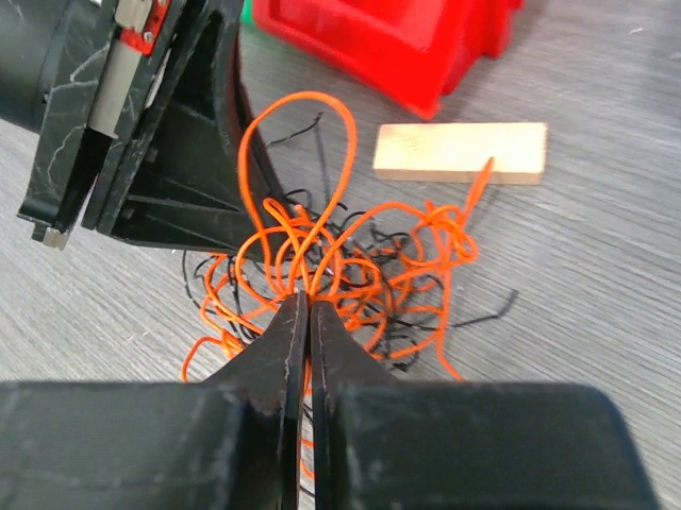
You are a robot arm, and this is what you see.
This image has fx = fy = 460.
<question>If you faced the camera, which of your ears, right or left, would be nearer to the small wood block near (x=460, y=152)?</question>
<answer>left</answer>
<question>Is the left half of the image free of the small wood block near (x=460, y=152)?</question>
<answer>yes</answer>
